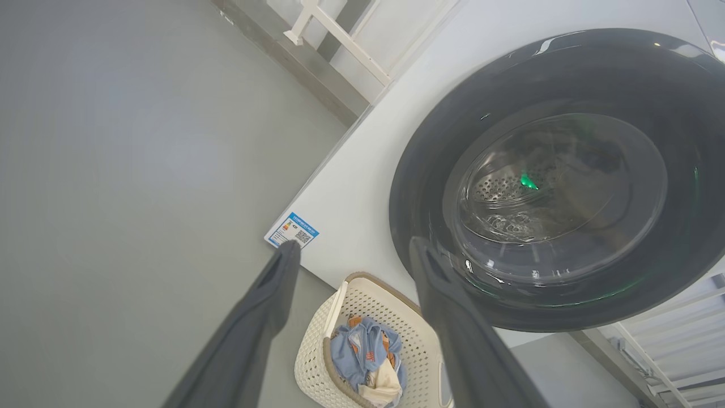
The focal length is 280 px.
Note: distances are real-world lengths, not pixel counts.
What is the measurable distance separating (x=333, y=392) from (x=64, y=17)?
913mm

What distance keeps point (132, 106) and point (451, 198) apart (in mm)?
644

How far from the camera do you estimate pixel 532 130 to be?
0.361m

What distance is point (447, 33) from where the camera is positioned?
0.319m

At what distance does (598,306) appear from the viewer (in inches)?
17.18

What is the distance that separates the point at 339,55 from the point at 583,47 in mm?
917

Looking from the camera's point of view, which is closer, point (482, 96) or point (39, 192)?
point (482, 96)

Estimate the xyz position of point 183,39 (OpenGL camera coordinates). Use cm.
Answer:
(-50.1, 45.8, -79.0)

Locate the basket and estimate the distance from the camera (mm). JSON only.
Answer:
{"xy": [317, 351], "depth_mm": 423}

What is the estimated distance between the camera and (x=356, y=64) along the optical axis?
105.5 centimetres

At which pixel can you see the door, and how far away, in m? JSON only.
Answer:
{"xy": [430, 170], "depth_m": 0.371}

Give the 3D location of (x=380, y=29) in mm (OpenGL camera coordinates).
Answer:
(75, 589, -970)

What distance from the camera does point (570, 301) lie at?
451 mm

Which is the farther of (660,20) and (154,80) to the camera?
(154,80)

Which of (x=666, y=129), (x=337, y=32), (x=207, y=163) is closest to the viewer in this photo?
(x=666, y=129)

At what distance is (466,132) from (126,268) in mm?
511

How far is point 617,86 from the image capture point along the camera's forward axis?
297 millimetres

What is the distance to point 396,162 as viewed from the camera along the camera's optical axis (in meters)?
0.410

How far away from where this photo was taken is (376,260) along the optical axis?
1.753ft
